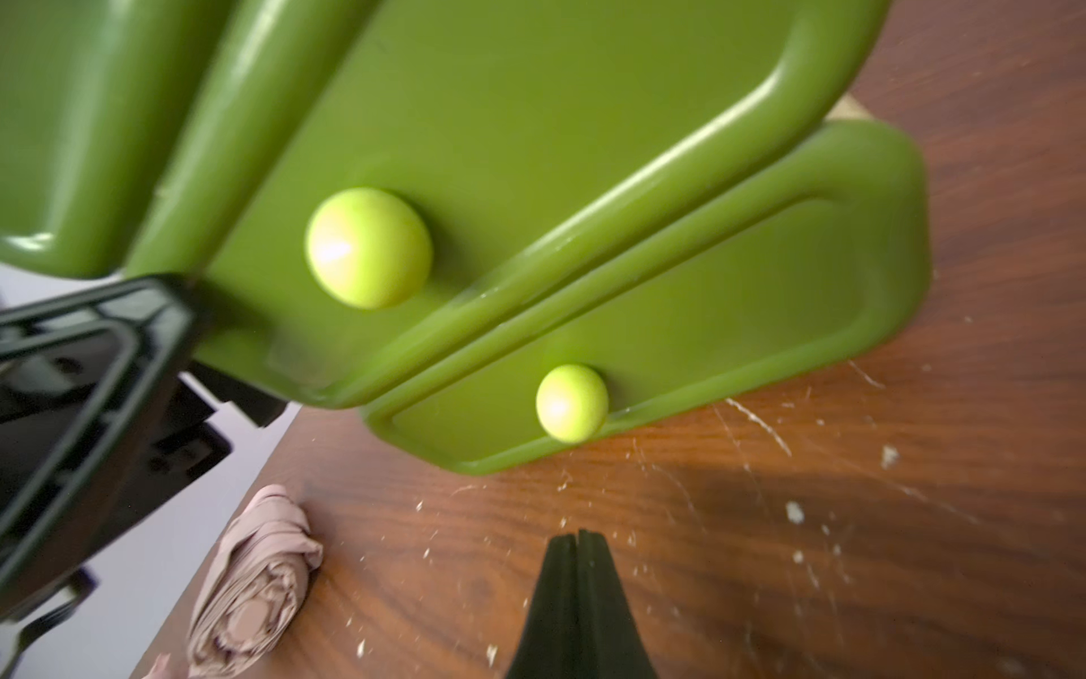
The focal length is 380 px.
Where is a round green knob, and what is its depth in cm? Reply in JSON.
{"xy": [367, 239], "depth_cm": 7.5}
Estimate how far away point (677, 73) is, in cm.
6.4
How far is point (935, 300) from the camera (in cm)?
10.7
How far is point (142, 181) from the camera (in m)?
0.08
